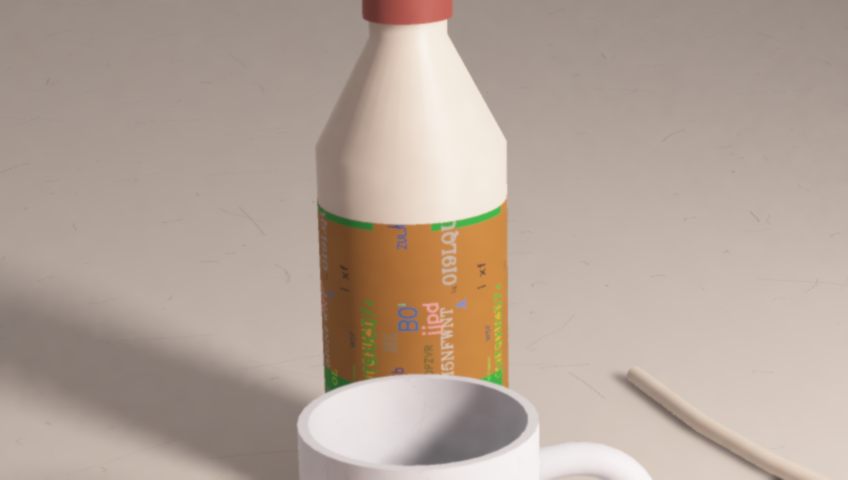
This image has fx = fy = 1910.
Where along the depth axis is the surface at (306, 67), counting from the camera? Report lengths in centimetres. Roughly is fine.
135 cm
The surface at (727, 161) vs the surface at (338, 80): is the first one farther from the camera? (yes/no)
no
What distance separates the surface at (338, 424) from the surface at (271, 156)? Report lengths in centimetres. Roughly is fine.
58 cm
